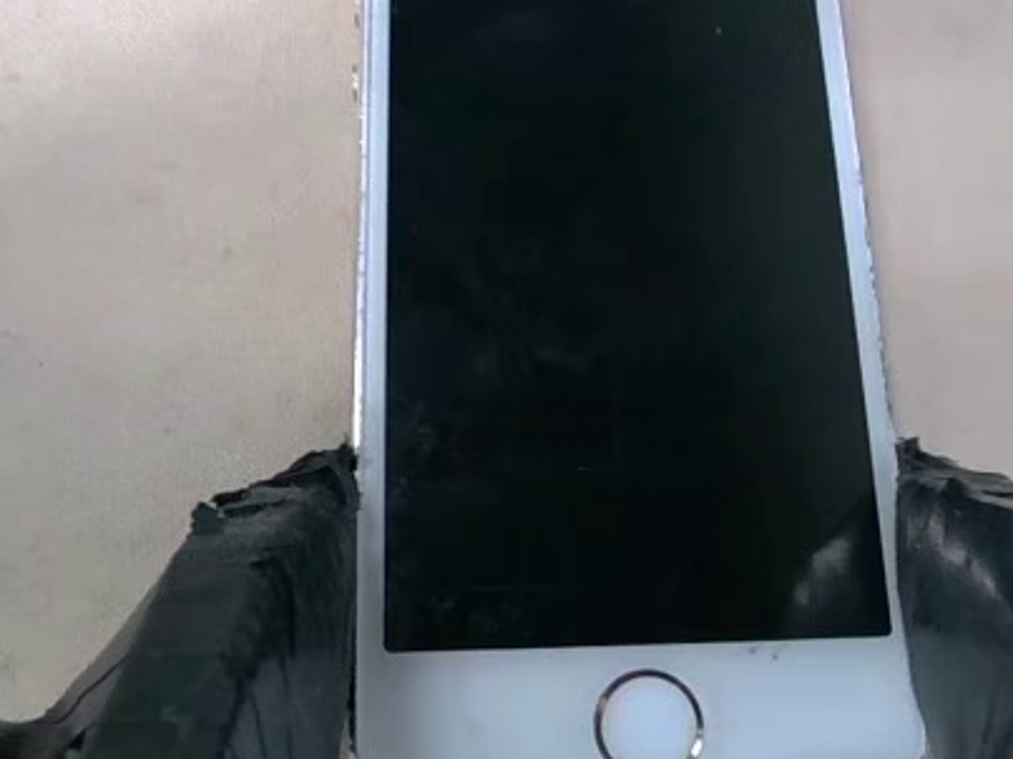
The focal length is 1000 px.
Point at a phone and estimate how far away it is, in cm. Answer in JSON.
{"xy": [619, 300], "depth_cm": 10.6}
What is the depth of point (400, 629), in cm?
9.7
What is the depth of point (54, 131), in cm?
11.8
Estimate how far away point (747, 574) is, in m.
0.10
